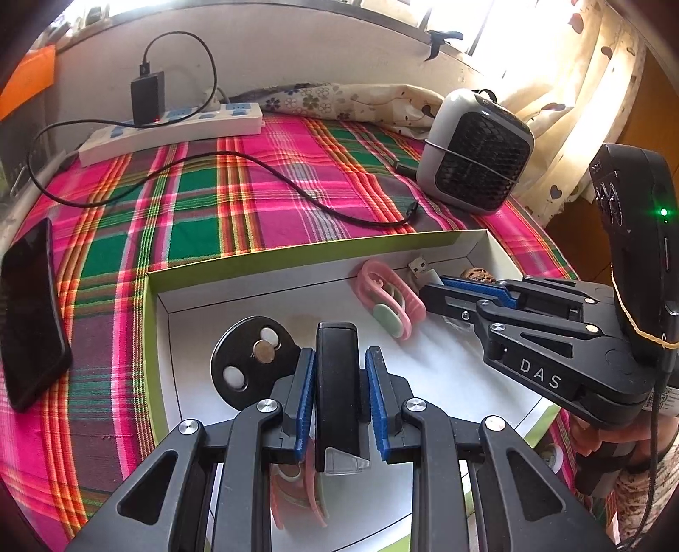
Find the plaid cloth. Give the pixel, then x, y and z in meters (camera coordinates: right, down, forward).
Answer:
(238, 200), at (-0.079, -0.070, 0.187)

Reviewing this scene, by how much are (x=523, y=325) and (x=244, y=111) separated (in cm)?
34.2

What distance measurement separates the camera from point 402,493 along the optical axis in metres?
0.097

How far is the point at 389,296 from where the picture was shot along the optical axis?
0.470 feet

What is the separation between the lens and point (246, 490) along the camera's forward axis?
4.4 centimetres

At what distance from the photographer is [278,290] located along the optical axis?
145 millimetres

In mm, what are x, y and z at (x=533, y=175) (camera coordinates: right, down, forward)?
(541, -317, 530)

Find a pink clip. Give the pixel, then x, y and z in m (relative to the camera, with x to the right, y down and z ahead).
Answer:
(391, 297), at (0.029, 0.005, 0.143)

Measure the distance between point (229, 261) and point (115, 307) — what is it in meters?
0.086

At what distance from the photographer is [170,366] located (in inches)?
4.03

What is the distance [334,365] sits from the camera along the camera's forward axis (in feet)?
0.338

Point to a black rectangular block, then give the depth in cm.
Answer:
(338, 382), 9.9 cm

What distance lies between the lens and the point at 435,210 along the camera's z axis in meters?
0.256

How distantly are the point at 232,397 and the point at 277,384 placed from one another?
0.068 ft

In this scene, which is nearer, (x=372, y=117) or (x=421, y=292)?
(x=421, y=292)

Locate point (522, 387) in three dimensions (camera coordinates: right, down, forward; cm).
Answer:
(13.6, 7.3, 15.0)

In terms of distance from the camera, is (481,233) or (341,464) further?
(481,233)

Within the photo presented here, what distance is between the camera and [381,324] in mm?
151

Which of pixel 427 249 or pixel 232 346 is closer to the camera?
pixel 232 346

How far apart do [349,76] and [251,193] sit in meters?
0.334
